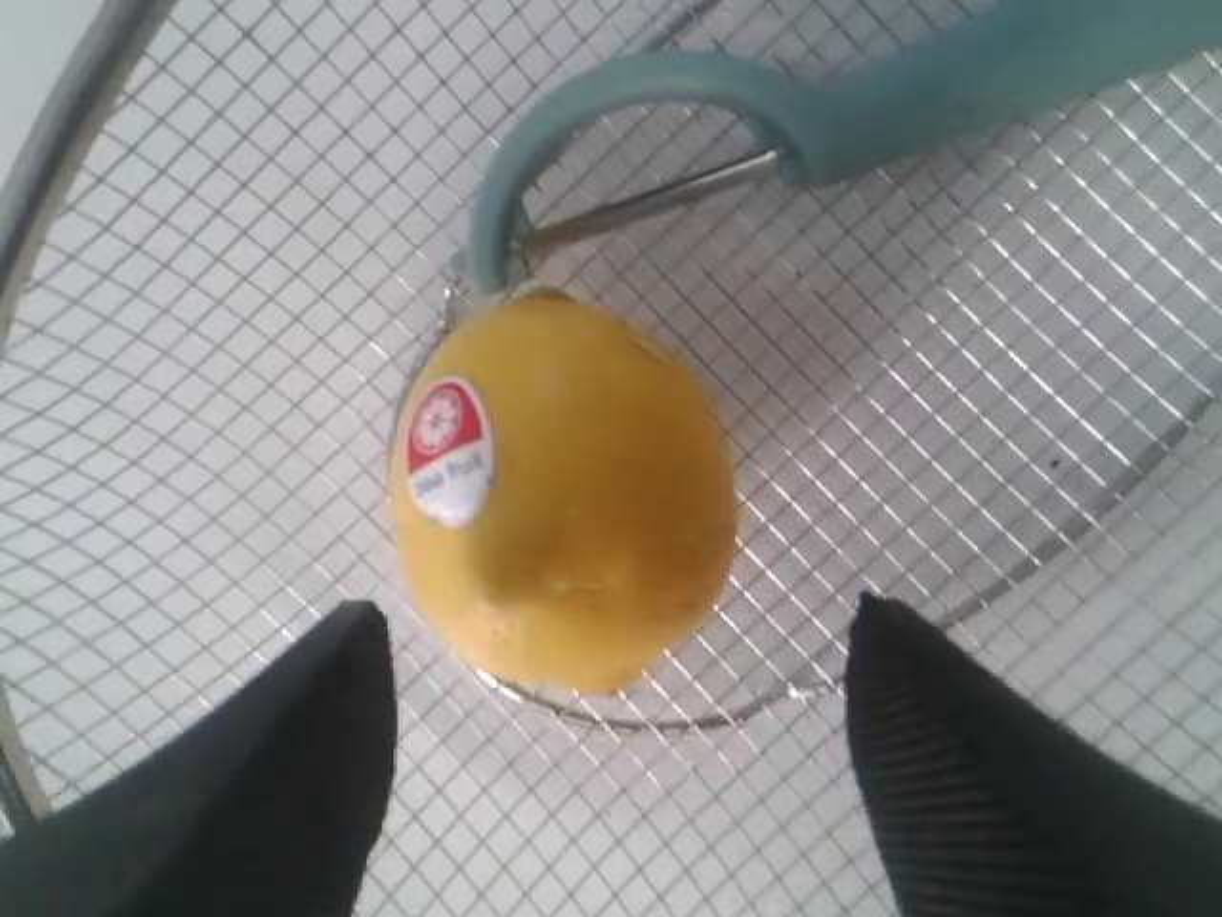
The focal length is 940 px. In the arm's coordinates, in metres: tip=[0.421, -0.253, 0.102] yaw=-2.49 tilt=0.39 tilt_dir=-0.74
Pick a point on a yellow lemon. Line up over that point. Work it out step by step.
Yellow lemon: pixel (564, 491)
Going straight down, the gripper lands at: (628, 637)
Offset right in the picture ~ -0.009 m
Offset up in the picture ~ 0.021 m
Picture right, in the arm's axes = (cos(yaw), sin(yaw)) = (cos(-2.49), sin(-2.49)) = (-0.795, -0.606)
Picture up, in the arm's axes = (-sin(yaw), cos(yaw)) = (0.606, -0.795)
Move = offset right * picture right + offset up * picture up = -0.009 * (-0.795, -0.606) + 0.021 * (0.606, -0.795) = (0.020, -0.011) m
New position = tip + move = (0.421, -0.253) + (0.020, -0.011) = (0.441, -0.264) m
Distance to move = sqrt(0.020**2 + (-0.011)**2) = 0.023 m
Lined up before moving (within 0.02 m)? 0.023 >= 0.02, so no
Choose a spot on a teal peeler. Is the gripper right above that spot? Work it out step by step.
Teal peeler: pixel (898, 96)
Going straight down, the gripper lands at: (628, 637)
Offset right in the picture ~ 0.046 m
Offset up in the picture ~ 0.090 m
Picture right, in the arm's axes = (cos(yaw), sin(yaw)) = (cos(-2.49), sin(-2.49)) = (-0.795, -0.606)
Picture up, in the arm's axes = (-sin(yaw), cos(yaw)) = (0.606, -0.795)
Move = offset right * picture right + offset up * picture up = 0.046 * (-0.795, -0.606) + 0.090 * (0.606, -0.795) = (0.018, -0.099) m
New position = tip + move = (0.421, -0.253) + (0.018, -0.099) = (0.439, -0.352) m
Distance to move = sqrt(0.018**2 + (-0.099)**2) = 0.101 m
Lined up (within 0.02 m)? 0.101 >= 0.02, so no
